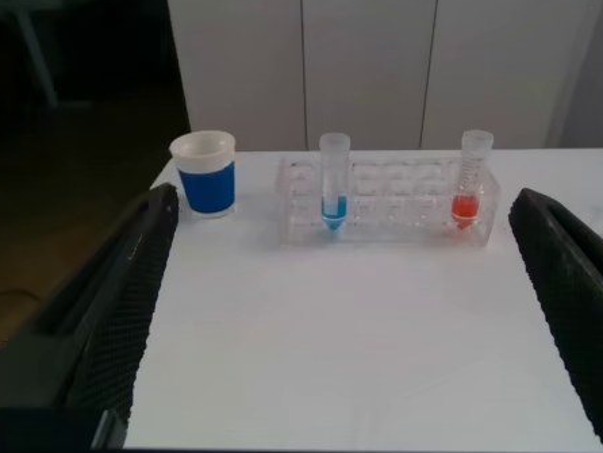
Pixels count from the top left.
Q: If the hand sits mid-frame, which side of it, left or right, has less room to spare because of the blue paper cup?
A: Left
Q: Moving sideways, through which edge could the blue paper cup leave the frame after the shorter trip: left or right?
A: Left
